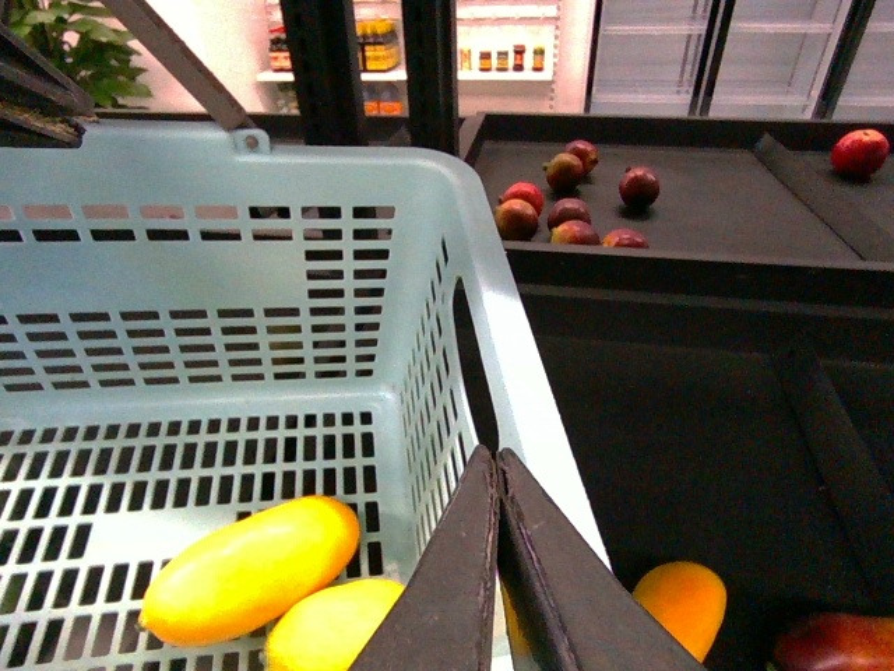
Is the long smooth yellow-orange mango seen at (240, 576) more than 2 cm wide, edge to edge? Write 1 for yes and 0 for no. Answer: 1
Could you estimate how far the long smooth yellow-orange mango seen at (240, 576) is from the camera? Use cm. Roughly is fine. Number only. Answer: 28
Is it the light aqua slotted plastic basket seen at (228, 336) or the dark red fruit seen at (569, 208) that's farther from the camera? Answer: dark red fruit
